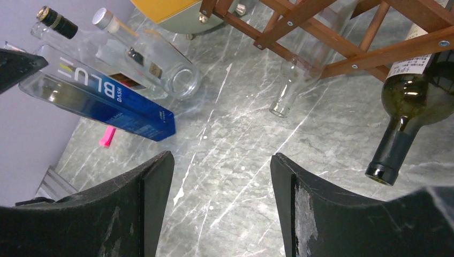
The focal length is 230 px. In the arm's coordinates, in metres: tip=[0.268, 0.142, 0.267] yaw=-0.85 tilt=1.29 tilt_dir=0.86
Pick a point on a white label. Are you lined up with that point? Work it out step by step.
White label: pixel (410, 66)
Where the gripper would land if it went straight down: (303, 195)
Error right in the image ≈ 0.150 m
Error up in the image ≈ 0.117 m
Image right, in the arm's axes = (cos(yaw), sin(yaw)) = (cos(-0.85), sin(-0.85)) = (0.660, -0.751)
Image up, in the arm's axes = (-sin(yaw), cos(yaw)) = (0.751, 0.660)
Move = error right × image right + error up × image up = 0.150 × (0.660, -0.751) + 0.117 × (0.751, 0.660) = (0.187, -0.035) m
New position = tip + move = (0.268, 0.142) + (0.187, -0.035) = (0.455, 0.107) m
Distance to move = √(0.187² + (-0.035)²) = 0.190 m
Lined up (within 0.02 m)? 0.190 ≥ 0.02, so no
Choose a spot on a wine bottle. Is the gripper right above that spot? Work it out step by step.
Wine bottle: pixel (418, 88)
Where the gripper would land if it went straight down: (303, 195)
Error right in the image ≈ 0.152 m
Error up in the image ≈ 0.093 m
Image right, in the arm's axes = (cos(yaw), sin(yaw)) = (cos(-0.85), sin(-0.85)) = (0.660, -0.751)
Image up, in the arm's axes = (-sin(yaw), cos(yaw)) = (0.751, 0.660)
Move = error right × image right + error up × image up = 0.152 × (0.660, -0.751) + 0.093 × (0.751, 0.660) = (0.170, -0.053) m
New position = tip + move = (0.268, 0.142) + (0.170, -0.053) = (0.438, 0.089) m
Distance to move = √(0.170² + (-0.053)²) = 0.178 m
Lined up (within 0.02 m)? 0.178 ≥ 0.02, so no
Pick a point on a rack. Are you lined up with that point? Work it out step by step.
Rack: pixel (292, 16)
Where the gripper would land if it went straight down: (303, 195)
Error right in the image ≈ 0.043 m (measured in the arm's xy plane; from this camera angle, the point appears left of the landing spot)
Error up in the image ≈ 0.190 m
Image right, in the arm's axes = (cos(yaw), sin(yaw)) = (cos(-0.85), sin(-0.85)) = (0.660, -0.751)
Image up, in the arm's axes = (-sin(yaw), cos(yaw)) = (0.751, 0.660)
Move = error right × image right + error up × image up = 0.043 × (0.660, -0.751) + 0.190 × (0.751, 0.660) = (0.171, 0.093) m
New position = tip + move = (0.268, 0.142) + (0.171, 0.093) = (0.439, 0.235) m
Distance to move = √(0.171² + 0.093²) = 0.195 m
Lined up (within 0.02 m)? 0.195 ≥ 0.02, so no
